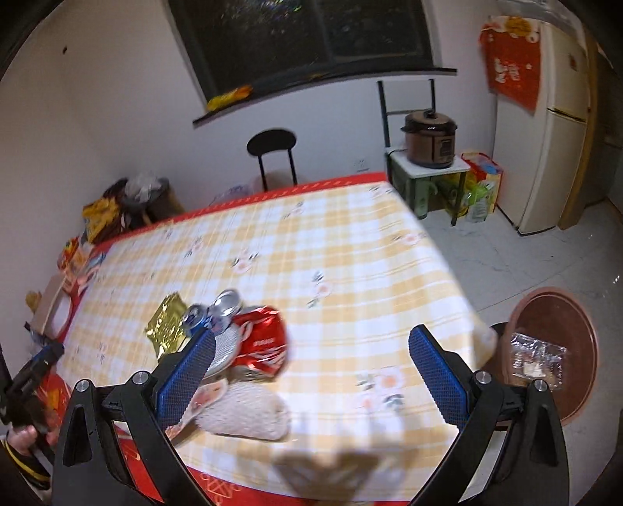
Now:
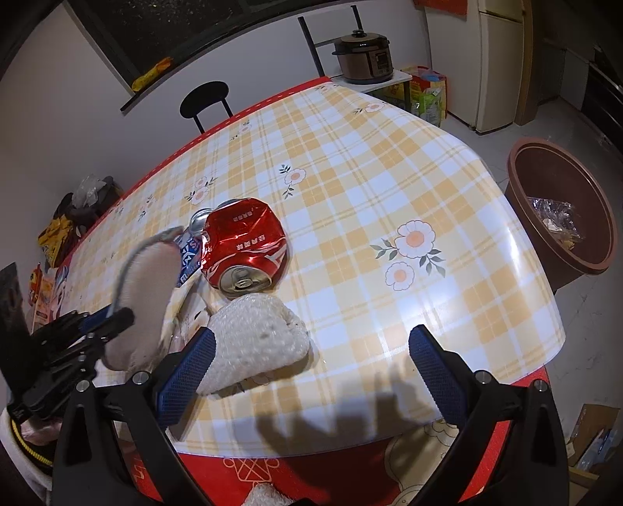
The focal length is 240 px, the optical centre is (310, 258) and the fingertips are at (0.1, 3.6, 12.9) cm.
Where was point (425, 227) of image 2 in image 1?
[400, 375]
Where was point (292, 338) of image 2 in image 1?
[276, 427]
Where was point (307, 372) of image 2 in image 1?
[281, 443]
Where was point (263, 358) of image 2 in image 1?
[256, 432]
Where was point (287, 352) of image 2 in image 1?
[271, 434]
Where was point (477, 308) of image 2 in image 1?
[409, 445]
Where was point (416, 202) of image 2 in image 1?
[403, 352]
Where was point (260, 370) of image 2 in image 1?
[252, 436]
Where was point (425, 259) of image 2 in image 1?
[389, 399]
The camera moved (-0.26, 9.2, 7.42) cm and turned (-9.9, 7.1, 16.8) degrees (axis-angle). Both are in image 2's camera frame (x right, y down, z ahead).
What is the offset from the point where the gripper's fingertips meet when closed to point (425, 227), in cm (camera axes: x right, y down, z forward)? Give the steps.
Same point in image 1: (400, 375)
Lens distortion: too large to triangulate
Estimated depth ~ 20.5 cm
Right of the camera ~ 10.7 cm
Down from the camera ~ -2.9 cm
From the fingertips = (right, down, depth) - fingertips = (10.7, -2.9, 20.5) - (0.1, 3.6, 12.9) = (10.6, -6.5, 7.6) cm
Is that point where the fingertips would close? no
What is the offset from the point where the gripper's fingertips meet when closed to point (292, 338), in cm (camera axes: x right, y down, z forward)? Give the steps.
Same point in image 1: (276, 427)
Lens distortion: too large to triangulate
Estimated depth ~ 16.1 cm
Right of the camera ~ -1.3 cm
Down from the camera ~ 5.5 cm
From the fingertips = (right, down, depth) - fingertips = (-1.3, 5.5, 16.1) - (0.1, 3.6, 12.9) = (-1.4, 1.9, 3.2) cm
Is that point where the fingertips would close? no
